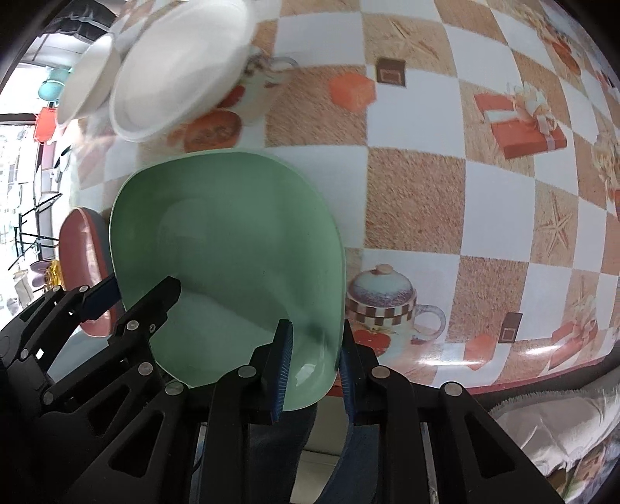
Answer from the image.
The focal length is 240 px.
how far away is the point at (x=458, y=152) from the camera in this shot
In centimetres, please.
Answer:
13.5 centimetres.
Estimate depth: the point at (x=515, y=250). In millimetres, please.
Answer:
139 millimetres.
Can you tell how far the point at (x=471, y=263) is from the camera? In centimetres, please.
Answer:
14.8 centimetres.
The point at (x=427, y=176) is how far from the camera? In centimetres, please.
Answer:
14.4 centimetres.
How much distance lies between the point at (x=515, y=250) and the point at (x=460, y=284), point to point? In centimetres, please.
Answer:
6.0 centimetres.
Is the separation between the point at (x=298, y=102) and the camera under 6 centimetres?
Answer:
No.
